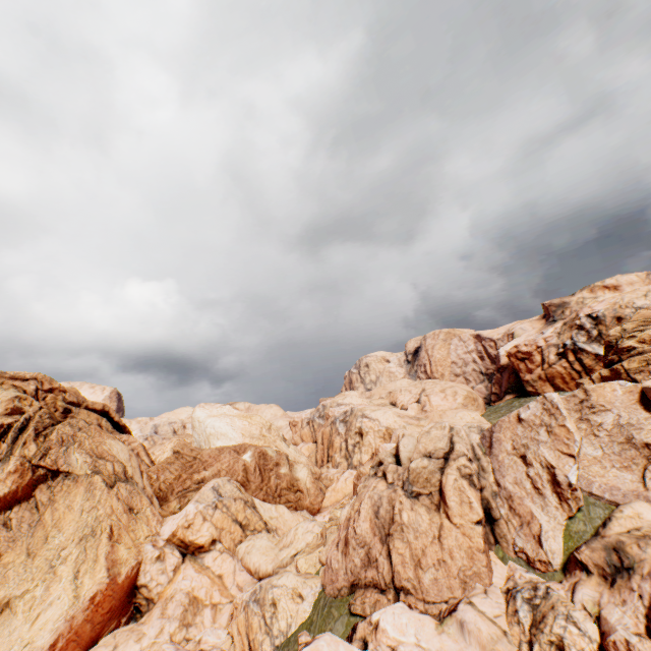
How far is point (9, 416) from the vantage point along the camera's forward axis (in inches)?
1207

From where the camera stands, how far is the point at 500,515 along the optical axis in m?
18.5

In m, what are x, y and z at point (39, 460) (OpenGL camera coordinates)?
(-26.87, -12.65, -30.55)

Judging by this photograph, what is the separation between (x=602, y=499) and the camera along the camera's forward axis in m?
16.4

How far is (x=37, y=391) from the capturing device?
3778cm

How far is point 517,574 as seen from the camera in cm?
1608

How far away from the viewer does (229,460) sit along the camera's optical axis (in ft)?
144

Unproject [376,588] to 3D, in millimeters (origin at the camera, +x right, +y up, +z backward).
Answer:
(3072, -15727, -19469)

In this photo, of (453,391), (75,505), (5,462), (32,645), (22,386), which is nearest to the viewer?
(32,645)

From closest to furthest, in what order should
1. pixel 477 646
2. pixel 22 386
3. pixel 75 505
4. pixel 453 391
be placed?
pixel 477 646
pixel 75 505
pixel 22 386
pixel 453 391

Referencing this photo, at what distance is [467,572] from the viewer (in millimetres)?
16594

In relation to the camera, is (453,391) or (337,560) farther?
(453,391)

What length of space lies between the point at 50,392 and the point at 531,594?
161ft

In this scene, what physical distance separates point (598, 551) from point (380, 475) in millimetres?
13278

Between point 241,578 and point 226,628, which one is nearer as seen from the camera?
point 226,628

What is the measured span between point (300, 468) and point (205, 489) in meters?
16.6

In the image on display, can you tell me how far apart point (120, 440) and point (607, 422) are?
4848cm

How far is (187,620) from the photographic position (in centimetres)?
2703

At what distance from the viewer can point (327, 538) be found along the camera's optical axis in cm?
2753

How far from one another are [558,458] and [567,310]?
77.4 metres

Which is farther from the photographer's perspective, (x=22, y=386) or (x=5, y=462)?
(x=22, y=386)

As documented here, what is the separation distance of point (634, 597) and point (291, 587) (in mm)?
20014

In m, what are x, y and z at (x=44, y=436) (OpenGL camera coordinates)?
(-27.73, -10.98, -32.09)
